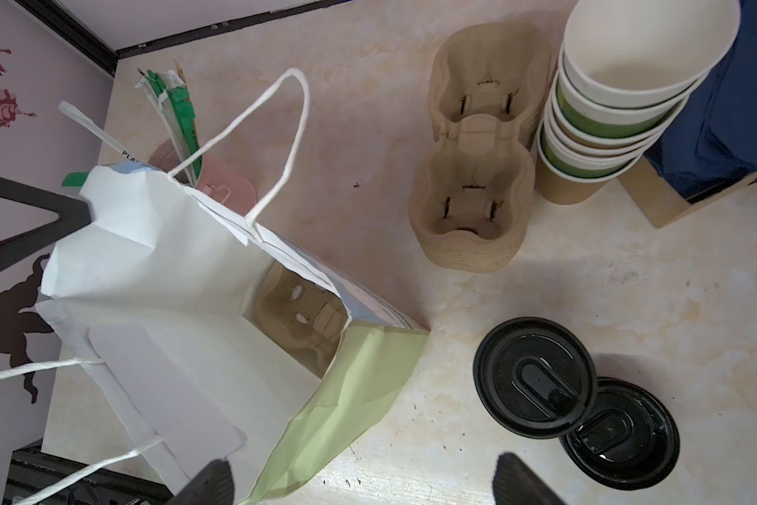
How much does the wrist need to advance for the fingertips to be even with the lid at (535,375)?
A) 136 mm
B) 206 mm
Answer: A)
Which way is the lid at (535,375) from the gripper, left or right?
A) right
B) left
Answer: A)
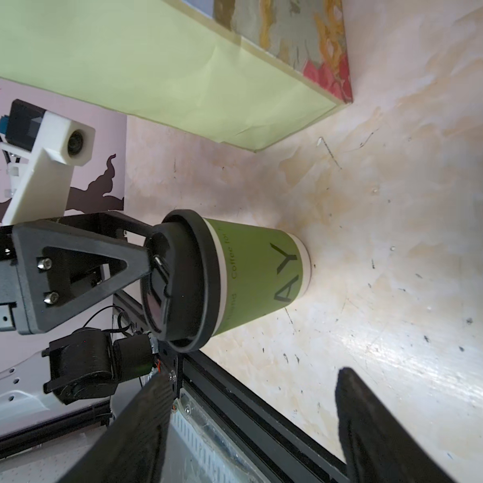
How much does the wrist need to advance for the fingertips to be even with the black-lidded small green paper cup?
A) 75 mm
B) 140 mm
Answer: A)
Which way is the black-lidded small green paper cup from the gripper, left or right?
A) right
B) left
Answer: B)
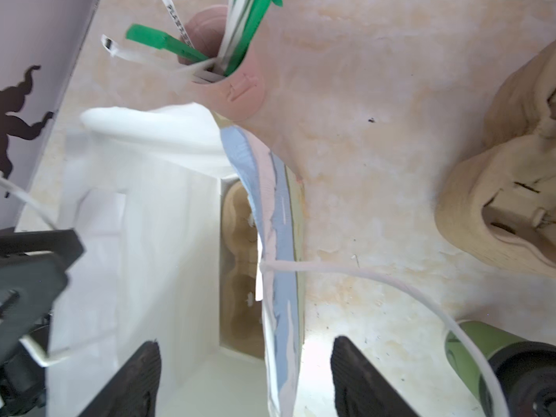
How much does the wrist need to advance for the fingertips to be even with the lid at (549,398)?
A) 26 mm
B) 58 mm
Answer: B)
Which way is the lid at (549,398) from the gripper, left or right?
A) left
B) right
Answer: B)
